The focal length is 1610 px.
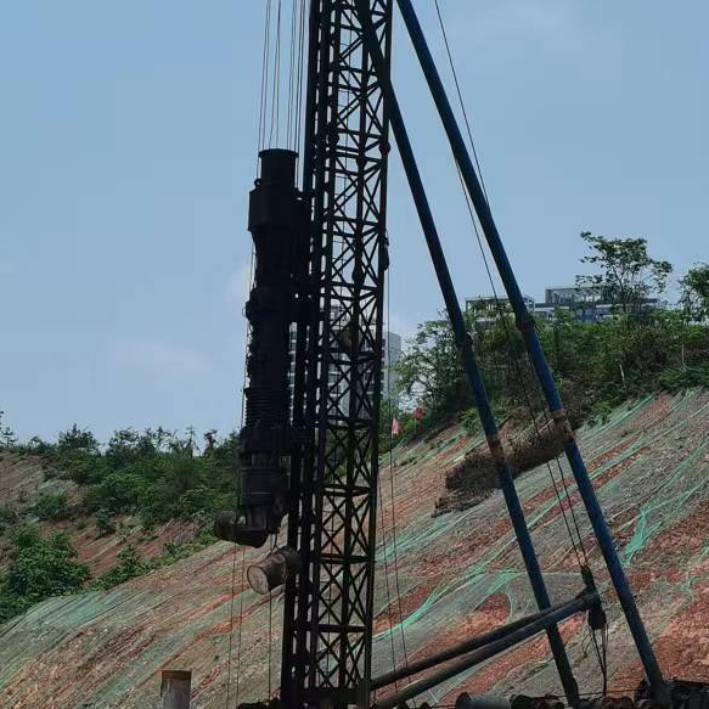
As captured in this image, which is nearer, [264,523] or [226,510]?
[264,523]

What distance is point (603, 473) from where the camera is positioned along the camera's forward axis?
46204mm

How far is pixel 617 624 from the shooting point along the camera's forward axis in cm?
3684

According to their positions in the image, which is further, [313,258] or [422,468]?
[422,468]

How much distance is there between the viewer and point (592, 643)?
108 feet

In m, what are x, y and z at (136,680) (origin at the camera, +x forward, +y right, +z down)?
(43.01, -5.70, 8.54)

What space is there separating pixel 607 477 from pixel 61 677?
1654cm

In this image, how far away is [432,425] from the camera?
62.0 meters

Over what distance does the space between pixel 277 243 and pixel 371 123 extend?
9.90 feet

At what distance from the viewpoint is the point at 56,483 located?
250 ft

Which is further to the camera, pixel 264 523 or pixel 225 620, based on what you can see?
pixel 225 620

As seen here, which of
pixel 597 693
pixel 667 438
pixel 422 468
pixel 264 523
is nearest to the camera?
pixel 264 523

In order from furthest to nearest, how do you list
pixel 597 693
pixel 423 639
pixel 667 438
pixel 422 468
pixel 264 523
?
pixel 422 468 → pixel 667 438 → pixel 423 639 → pixel 597 693 → pixel 264 523

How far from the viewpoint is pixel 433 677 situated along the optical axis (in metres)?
26.0

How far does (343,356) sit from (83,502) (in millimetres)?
47557

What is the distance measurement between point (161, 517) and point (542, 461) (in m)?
21.7

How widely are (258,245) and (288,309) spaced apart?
1.16 meters

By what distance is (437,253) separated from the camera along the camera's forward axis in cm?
2802

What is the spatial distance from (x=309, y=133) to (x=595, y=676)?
48.2ft

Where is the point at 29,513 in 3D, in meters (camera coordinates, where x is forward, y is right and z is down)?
(73.82, -14.65, 7.17)

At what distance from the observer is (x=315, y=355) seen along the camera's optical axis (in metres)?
26.6

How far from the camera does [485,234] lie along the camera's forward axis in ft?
91.9

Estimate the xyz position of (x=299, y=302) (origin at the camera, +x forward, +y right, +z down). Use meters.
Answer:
(26.48, -0.90, -0.87)
